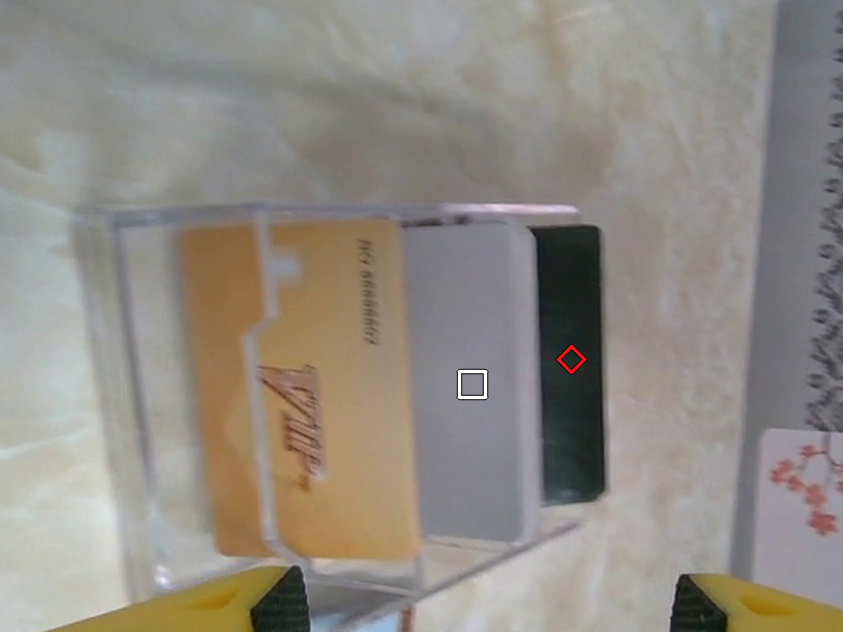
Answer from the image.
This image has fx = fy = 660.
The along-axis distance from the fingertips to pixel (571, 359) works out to 0.108 m.
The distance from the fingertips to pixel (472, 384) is 0.082 m.
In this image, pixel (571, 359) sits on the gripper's right.
